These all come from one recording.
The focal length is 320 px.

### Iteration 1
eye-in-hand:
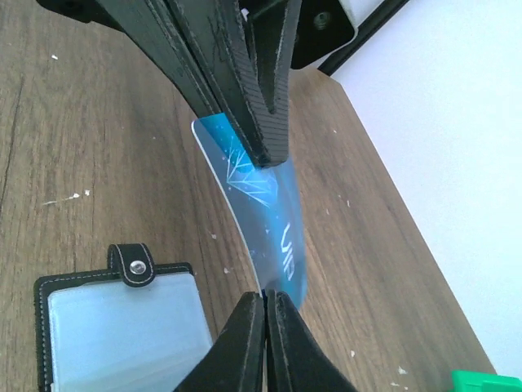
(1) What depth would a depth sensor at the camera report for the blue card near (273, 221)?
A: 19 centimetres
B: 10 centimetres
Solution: B

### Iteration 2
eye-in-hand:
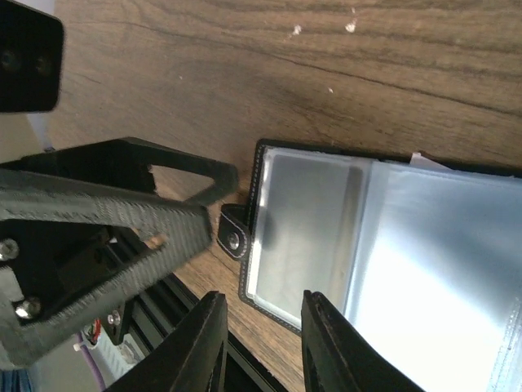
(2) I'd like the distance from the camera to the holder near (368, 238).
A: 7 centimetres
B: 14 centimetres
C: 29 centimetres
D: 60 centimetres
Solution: B

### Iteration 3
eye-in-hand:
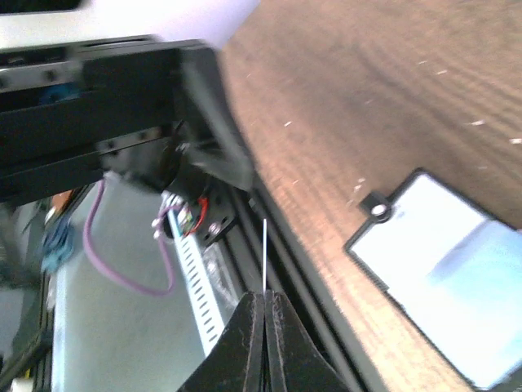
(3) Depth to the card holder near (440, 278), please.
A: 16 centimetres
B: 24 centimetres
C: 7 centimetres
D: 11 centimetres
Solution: B

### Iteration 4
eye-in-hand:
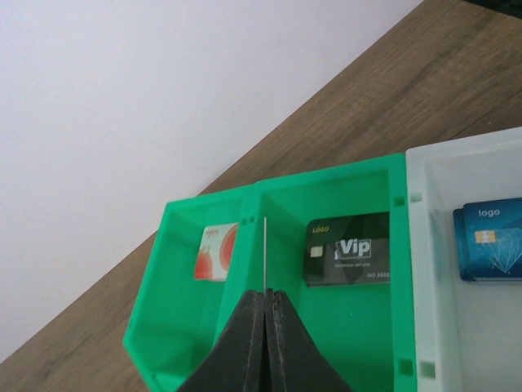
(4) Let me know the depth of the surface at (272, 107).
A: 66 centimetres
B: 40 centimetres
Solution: B
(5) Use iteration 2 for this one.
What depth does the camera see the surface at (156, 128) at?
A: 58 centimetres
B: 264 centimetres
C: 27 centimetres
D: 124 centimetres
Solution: C
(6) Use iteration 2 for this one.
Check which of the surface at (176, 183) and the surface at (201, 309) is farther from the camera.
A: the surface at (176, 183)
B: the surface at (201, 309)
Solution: A
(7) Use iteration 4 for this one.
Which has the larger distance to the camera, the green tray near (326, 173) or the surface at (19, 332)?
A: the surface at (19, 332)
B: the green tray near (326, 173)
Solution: A
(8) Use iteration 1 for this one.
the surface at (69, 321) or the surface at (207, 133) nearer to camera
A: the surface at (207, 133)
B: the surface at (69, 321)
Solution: A
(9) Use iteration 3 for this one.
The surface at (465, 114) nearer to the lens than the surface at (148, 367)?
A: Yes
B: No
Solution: A
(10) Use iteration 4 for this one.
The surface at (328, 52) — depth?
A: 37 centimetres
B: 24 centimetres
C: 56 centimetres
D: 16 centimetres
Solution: A
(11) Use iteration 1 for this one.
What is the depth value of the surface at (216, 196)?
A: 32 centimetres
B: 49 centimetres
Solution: A
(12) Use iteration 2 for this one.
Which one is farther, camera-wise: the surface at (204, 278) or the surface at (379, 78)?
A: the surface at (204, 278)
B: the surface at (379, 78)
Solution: A
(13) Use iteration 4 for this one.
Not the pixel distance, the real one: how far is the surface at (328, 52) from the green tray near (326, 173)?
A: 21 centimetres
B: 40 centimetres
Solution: A
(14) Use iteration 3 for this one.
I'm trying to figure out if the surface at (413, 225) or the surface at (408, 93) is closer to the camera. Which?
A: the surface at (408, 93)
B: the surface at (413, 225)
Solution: B
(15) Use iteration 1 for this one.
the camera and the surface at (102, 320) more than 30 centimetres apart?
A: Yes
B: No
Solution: B
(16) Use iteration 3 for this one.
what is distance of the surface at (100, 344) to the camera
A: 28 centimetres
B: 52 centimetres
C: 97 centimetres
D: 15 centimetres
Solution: B
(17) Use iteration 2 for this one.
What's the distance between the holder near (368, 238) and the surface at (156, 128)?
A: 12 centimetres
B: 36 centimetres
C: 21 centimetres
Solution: C
